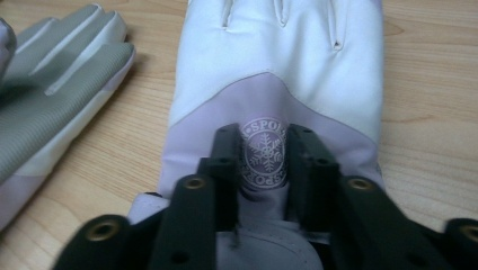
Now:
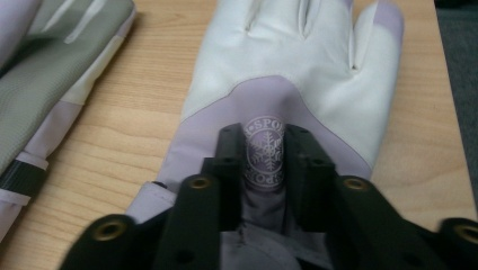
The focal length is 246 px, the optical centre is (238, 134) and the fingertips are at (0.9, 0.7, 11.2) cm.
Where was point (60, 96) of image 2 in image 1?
[15, 168]
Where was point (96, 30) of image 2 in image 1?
[80, 83]
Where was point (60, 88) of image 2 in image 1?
[17, 158]
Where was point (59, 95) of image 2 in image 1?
[14, 167]
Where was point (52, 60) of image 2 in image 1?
[21, 118]
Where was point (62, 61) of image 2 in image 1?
[31, 120]
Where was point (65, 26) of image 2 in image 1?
[54, 71]
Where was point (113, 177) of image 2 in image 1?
out of view
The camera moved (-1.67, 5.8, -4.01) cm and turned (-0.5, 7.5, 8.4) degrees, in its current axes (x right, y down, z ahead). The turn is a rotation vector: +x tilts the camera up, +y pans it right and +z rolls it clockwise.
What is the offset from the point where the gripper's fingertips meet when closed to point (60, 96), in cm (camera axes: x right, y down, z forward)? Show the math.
Same point in image 1: (15, 168)
Lens distortion: small
Without the rotation = (15, 168) rotated by (0.5, -7.5, -8.4) degrees = (-43, 210)
Parallax in y = 210 − 96 = 114 px
Pixels from centre = 210 − 134 = 76 px
Depth = (focal length × move down − pixels from centre × move ahead) / parallax = (246 × 5.8 − 76 × (-4.01)) / 114 = (1426.8 − (-304.76)) / 114 = 1731.56 / 114 = 15.2 cm
Right of the camera = (x − centre x) × depth / focal length = (60 − 238) × 15.2 / 246 = -11.0 cm
Down from the camera = (y − centre y) × depth / focal length = (96 − 134) × 15.2 / 246 = -2.3 cm
Offset = (right, down, depth) − fingertips = (-11.0, -2.3, 15.2) − (0.9, 0.7, 11.2) = (-11.9, -3.0, 4.0) cm
Between the fingers? no
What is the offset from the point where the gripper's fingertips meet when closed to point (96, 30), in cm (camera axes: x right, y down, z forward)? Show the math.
Same point in image 1: (80, 83)
Lens distortion: small
Without the rotation = (80, 83) rotated by (0.5, -7.5, -8.4) degrees = (23, 104)
Parallax in y = 104 − 30 = 74 px
Pixels from centre = 104 − 134 = -30 px
Depth = (focal length × move down − pixels from centre × move ahead) / parallax = (246 × 5.8 − (-30) × (-4.01)) / 74 = (1426.8 − 120.3) / 74 = 1306.5 / 74 = 17.7 cm
Right of the camera = (x − centre x) × depth / focal length = (96 − 238) × 17.7 / 246 = -10.2 cm
Down from the camera = (y − centre y) × depth / focal length = (30 − 134) × 17.7 / 246 = -7.5 cm
Offset = (right, down, depth) − fingertips = (-10.2, -7.5, 17.7) − (0.9, 0.7, 11.2) = (-11.1, -8.2, 6.5) cm
Between the fingers? no
